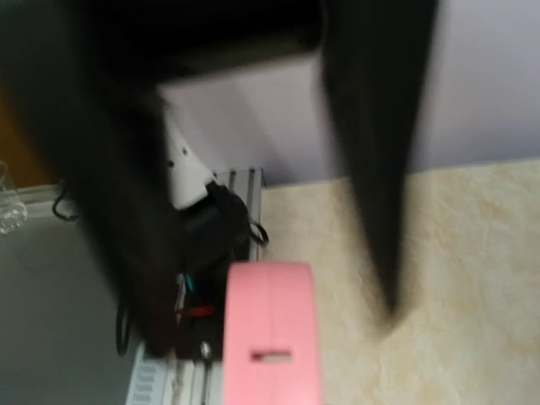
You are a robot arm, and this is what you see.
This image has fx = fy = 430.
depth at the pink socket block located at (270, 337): 3 inches.
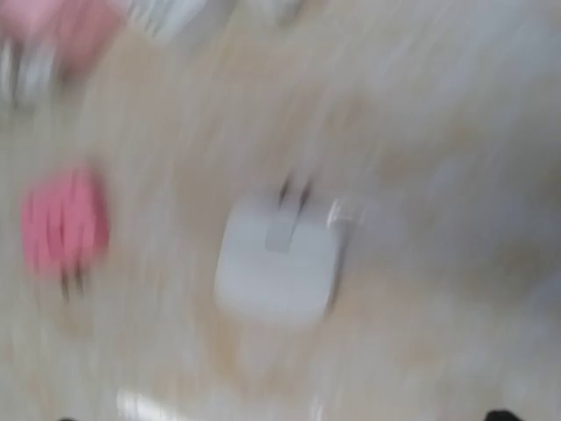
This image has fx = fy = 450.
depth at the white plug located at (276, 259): 10 inches.
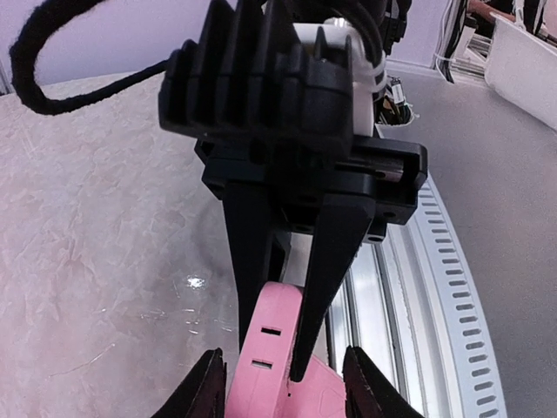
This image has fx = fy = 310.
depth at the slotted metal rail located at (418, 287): 9 inches.
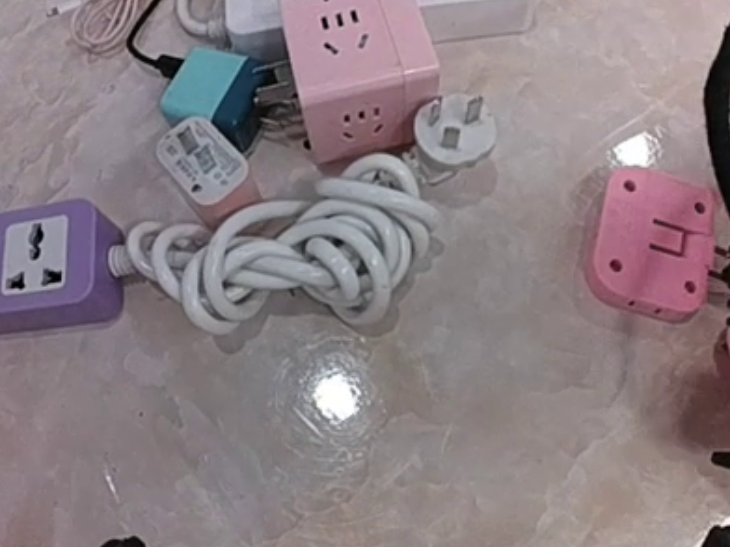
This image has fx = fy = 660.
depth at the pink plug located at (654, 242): 11 inches.
